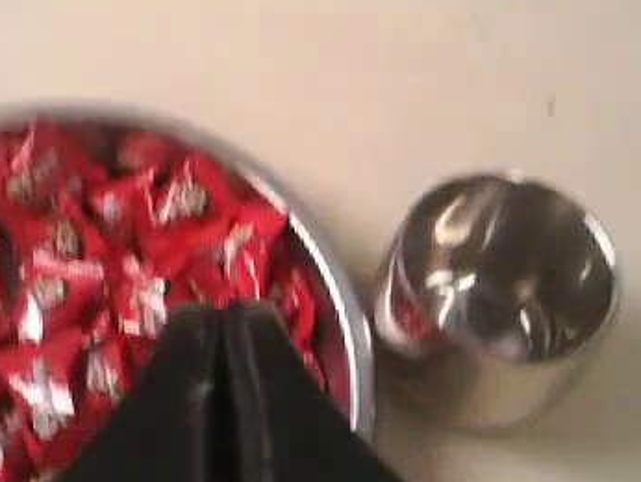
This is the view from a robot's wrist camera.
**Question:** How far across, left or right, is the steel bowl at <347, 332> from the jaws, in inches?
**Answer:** Roughly 1.7 inches right.

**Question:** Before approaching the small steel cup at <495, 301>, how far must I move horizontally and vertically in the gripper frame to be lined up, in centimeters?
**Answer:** The in-plane displacement from the gripper axis to the small steel cup at <495, 301> amounts to 9.8 centimeters right and 10.2 centimeters down.

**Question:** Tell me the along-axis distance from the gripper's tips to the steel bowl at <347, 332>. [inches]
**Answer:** About 6.5 inches along the axis.

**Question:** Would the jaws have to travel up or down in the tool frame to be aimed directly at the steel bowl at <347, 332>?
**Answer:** For pointing at the steel bowl at <347, 332>, the required vertical shift in the gripper frame is down.

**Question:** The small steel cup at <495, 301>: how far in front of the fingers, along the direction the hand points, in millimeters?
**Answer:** 182 millimeters.

